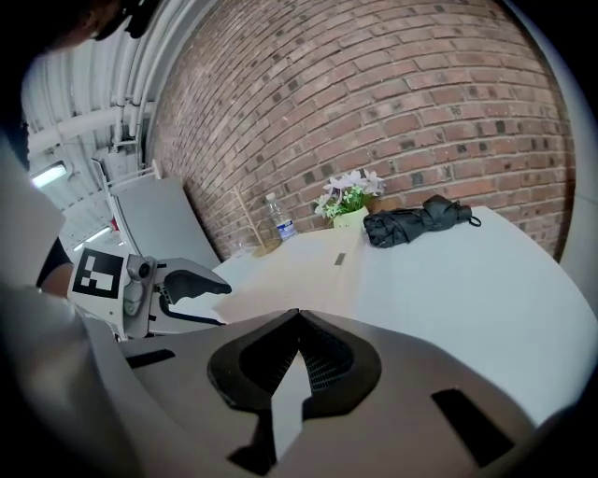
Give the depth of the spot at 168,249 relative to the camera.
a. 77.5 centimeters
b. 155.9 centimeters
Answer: a. 77.5 centimeters
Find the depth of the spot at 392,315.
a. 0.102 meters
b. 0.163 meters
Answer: b. 0.163 meters
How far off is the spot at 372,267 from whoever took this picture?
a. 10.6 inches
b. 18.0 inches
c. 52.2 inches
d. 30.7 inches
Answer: a. 10.6 inches
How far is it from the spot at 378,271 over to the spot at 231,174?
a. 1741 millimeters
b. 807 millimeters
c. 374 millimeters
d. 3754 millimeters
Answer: b. 807 millimeters
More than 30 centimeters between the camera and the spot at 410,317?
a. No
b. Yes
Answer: a. No
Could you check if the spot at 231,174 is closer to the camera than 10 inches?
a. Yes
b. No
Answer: b. No
